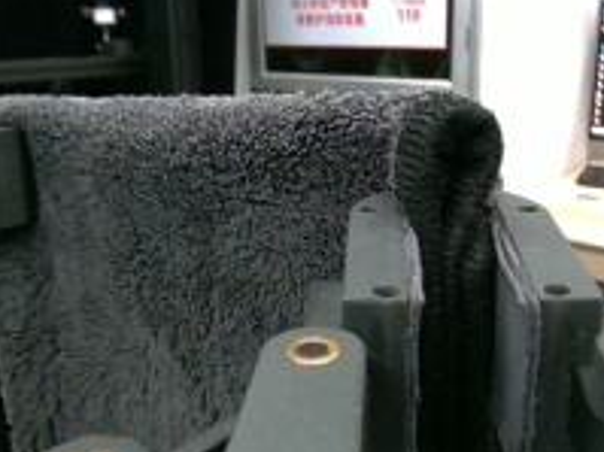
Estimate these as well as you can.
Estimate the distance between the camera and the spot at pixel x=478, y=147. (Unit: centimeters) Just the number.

10

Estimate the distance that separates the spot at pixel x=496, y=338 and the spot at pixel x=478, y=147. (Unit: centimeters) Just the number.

3

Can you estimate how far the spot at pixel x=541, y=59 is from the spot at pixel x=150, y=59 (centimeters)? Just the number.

86

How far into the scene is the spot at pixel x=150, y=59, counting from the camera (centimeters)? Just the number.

148

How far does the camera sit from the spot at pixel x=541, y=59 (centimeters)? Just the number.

139

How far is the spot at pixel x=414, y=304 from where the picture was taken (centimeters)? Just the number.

8

